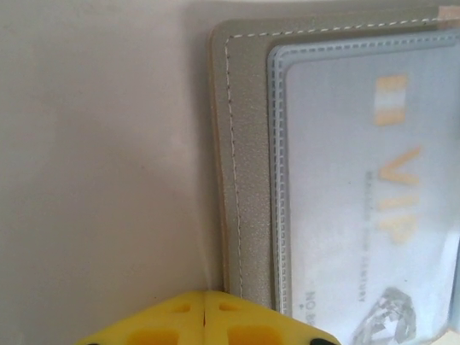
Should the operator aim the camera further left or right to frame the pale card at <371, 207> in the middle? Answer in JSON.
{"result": "right"}
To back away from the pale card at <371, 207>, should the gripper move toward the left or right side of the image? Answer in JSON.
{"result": "left"}
